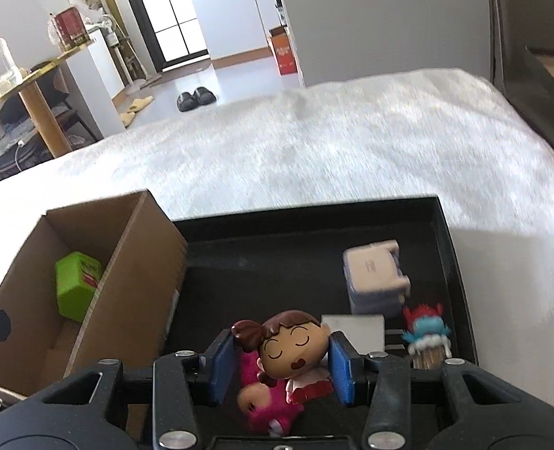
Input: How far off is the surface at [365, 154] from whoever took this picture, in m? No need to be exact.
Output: About 0.45 m.
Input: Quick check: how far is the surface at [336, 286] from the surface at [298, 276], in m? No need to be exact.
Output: They're about 0.04 m apart.
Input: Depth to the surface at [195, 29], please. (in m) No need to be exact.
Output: About 2.84 m.
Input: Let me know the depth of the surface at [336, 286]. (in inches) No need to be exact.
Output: It's roughly 12 in from the lens.
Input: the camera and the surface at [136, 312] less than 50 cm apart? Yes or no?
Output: yes
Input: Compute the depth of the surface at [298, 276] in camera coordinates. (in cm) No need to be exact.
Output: It's 32 cm away.
